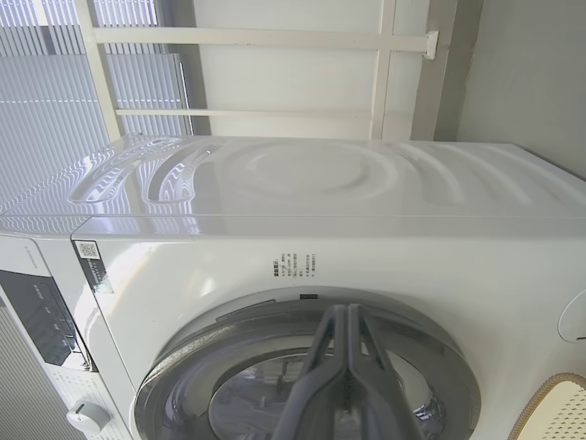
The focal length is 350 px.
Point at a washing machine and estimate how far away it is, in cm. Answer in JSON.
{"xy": [172, 260], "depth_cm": 34.8}
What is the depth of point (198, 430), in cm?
46.8
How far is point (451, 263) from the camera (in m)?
0.366
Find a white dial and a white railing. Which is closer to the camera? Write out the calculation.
White dial: pixel (88, 418), depth ~ 48.0 cm
White railing: pixel (382, 42), depth ~ 88.3 cm
Compare the depths: 48.0 < 88.3
Closer: white dial
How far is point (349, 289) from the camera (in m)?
0.376
